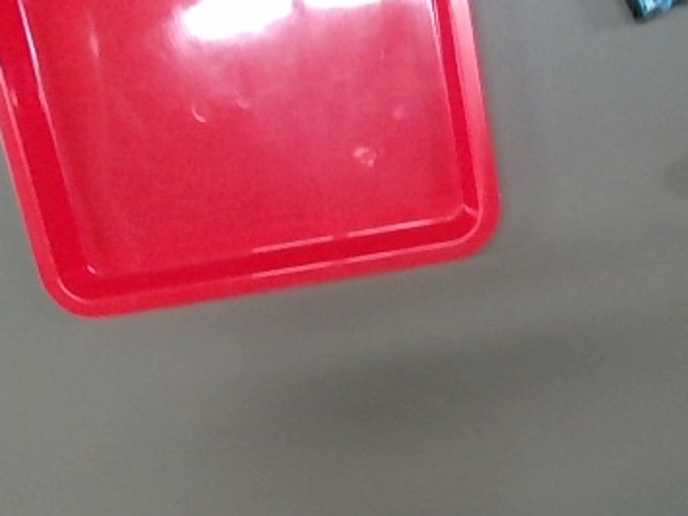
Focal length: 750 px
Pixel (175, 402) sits 59.3 centimetres from the camera.
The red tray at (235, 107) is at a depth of 54.0 centimetres.
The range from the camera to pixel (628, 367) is 55.5 centimetres.
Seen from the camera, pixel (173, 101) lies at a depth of 54.3 centimetres.
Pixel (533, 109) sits 52.4 centimetres from the camera.
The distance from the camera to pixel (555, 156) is 52.9 centimetres.
